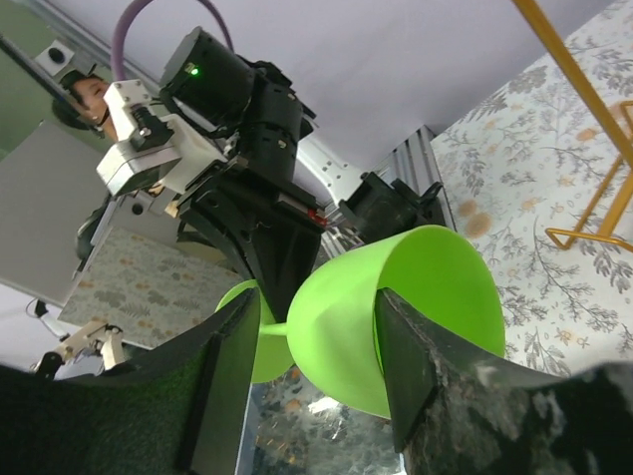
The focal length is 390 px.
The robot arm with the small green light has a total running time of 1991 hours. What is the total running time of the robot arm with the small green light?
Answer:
1991 hours
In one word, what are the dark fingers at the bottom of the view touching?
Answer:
Cup
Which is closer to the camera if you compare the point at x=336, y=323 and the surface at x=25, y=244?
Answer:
The nearer one is the point at x=336, y=323.
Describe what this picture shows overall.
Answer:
A tilted view from a gripper shows a lime green stemmed cup close to the camera, with a black and white robot arm behind it. A tabletop with a floral pattern and a yellowish wire rack are on the right. A person is partly visible in the background at the upper left.
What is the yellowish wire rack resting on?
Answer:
It is resting on the surface with the floral pattern.
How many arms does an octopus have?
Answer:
An octopus has eight arms.
